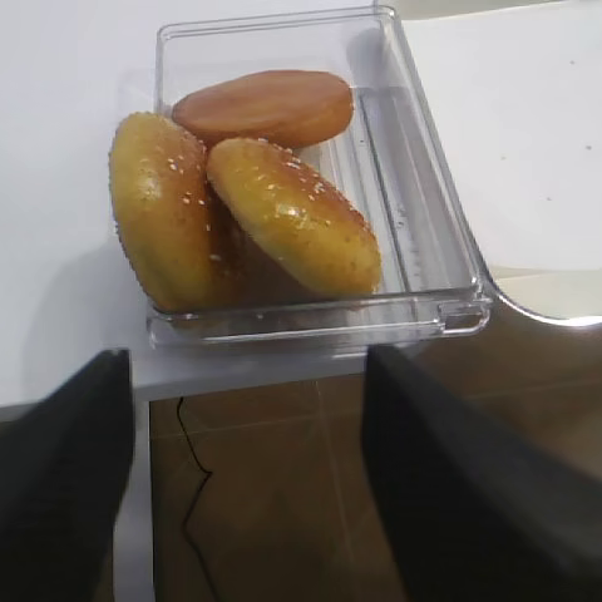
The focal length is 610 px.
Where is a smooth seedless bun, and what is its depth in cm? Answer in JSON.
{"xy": [262, 105], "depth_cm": 30.8}
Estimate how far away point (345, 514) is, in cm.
103.1
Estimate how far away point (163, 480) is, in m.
1.109
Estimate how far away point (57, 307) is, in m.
0.307
